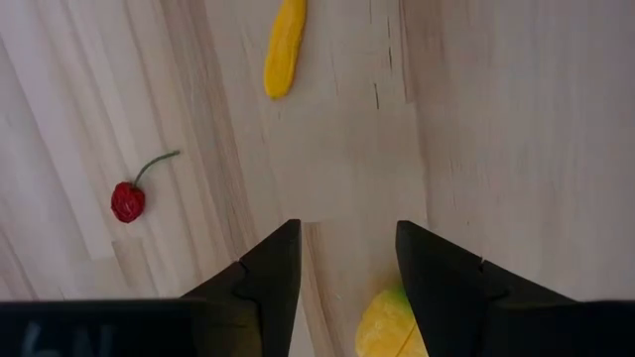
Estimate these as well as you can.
Determine whether the green stem near (175, 153) is within 20 centimeters of the end-effector fingertips. Yes
